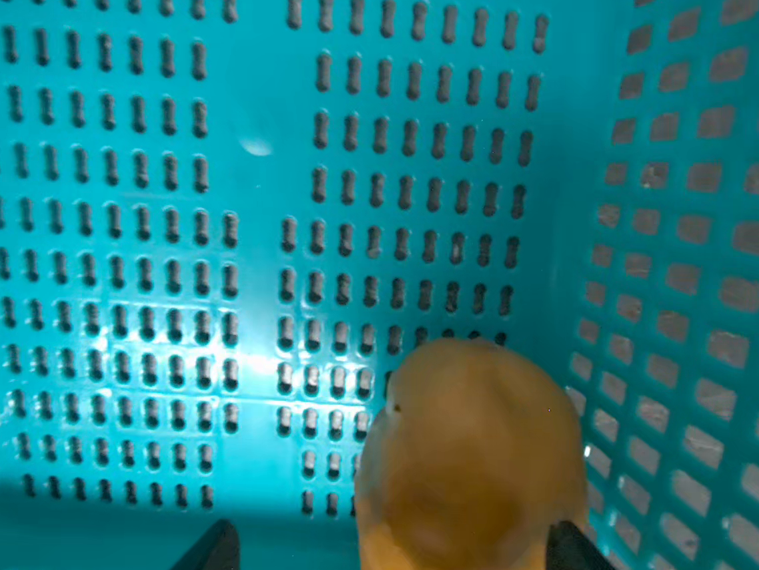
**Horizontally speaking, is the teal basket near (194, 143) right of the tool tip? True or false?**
False

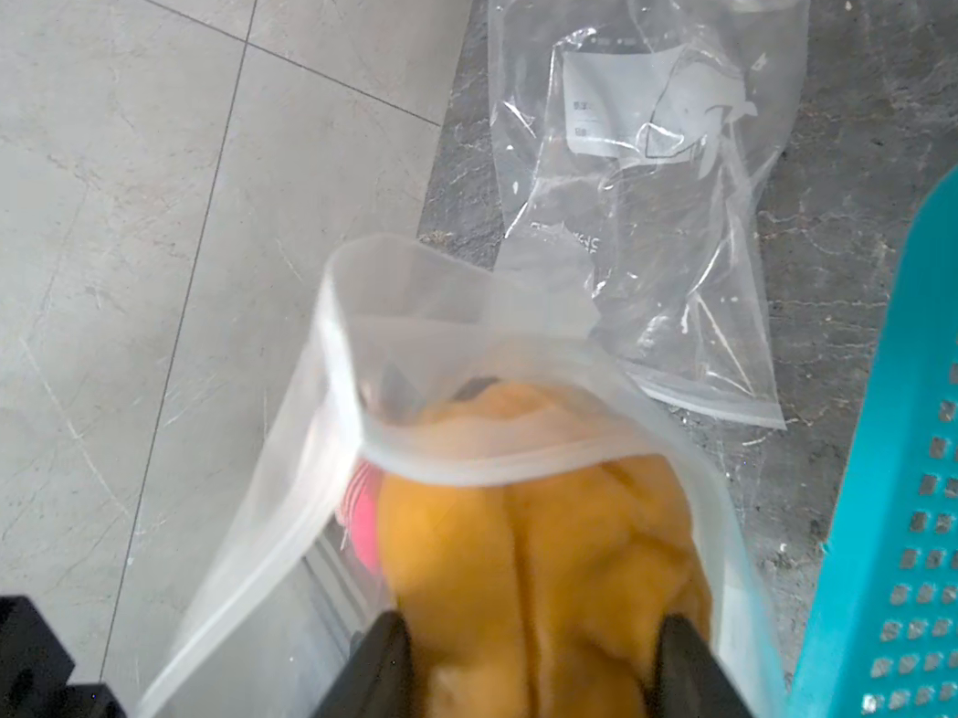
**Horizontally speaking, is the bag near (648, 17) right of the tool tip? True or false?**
True

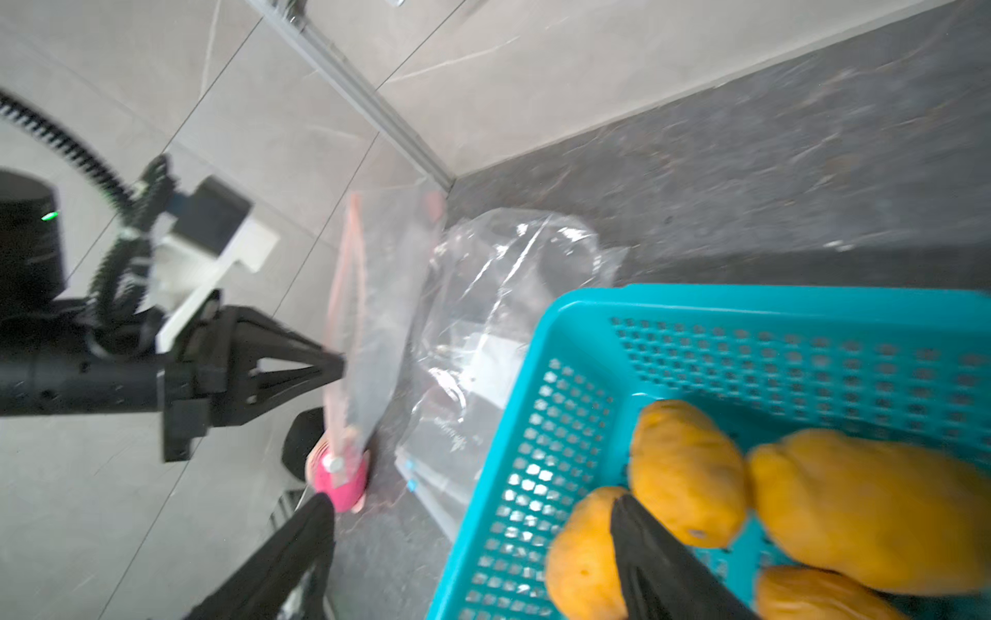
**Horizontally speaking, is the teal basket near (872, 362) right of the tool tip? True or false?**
True

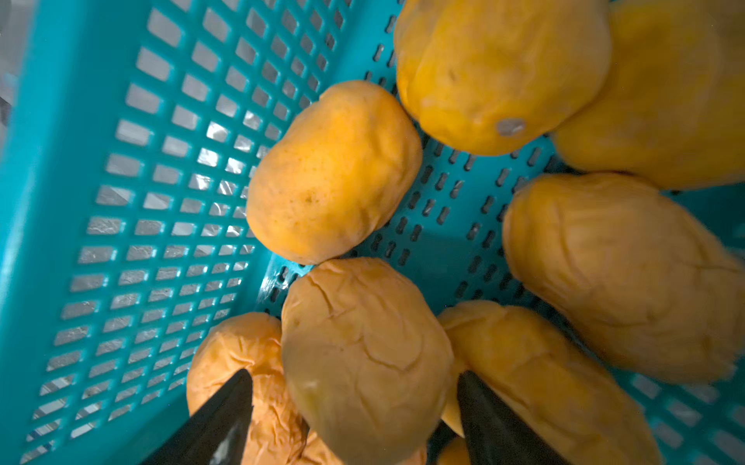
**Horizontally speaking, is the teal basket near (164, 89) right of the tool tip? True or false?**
False

